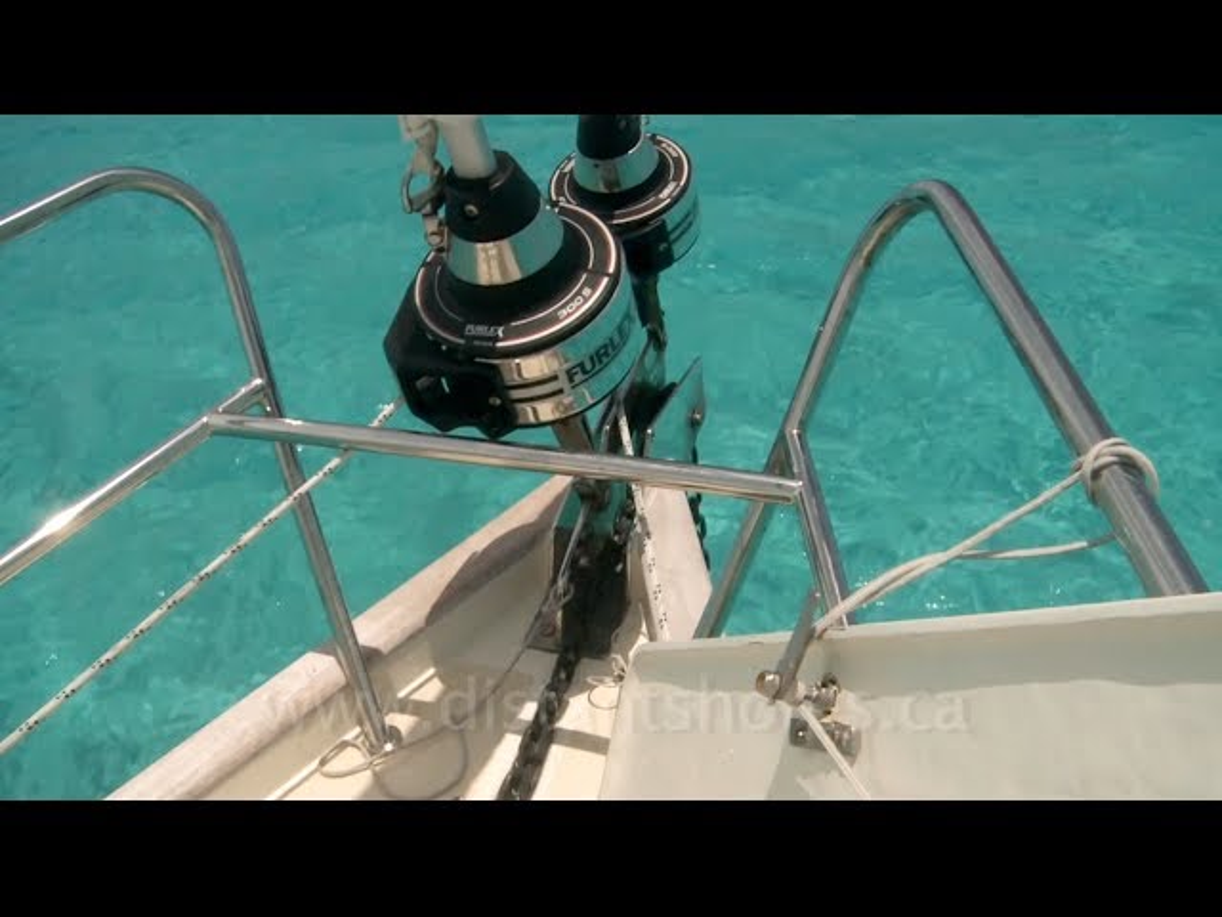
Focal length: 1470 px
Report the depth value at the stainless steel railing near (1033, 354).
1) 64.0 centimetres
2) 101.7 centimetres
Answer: 2) 101.7 centimetres
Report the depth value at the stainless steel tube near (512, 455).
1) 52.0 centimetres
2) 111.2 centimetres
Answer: 2) 111.2 centimetres
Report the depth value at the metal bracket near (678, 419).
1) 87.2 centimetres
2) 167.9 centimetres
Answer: 2) 167.9 centimetres
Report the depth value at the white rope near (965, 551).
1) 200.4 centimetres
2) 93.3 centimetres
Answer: 2) 93.3 centimetres
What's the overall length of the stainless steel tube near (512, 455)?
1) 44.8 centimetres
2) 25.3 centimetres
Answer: 1) 44.8 centimetres
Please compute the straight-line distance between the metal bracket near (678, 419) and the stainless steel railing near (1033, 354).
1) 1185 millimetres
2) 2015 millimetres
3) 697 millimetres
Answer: 3) 697 millimetres
